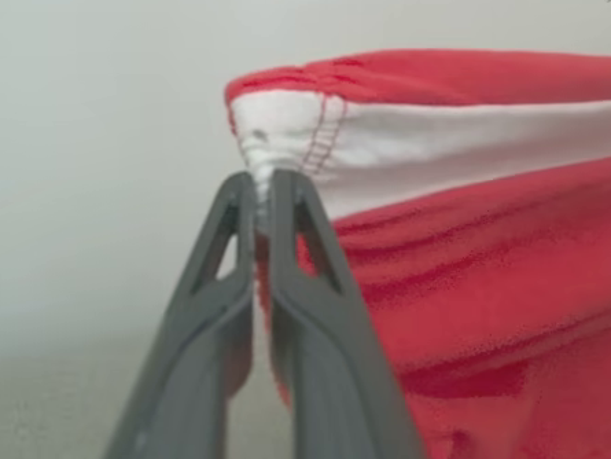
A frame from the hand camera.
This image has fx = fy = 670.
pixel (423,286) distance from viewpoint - 155 mm
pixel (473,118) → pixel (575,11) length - 631 mm
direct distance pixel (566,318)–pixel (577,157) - 40 mm
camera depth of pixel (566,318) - 172 mm
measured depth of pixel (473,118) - 144 mm
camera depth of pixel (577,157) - 171 mm
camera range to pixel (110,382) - 397 mm
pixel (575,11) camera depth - 689 mm
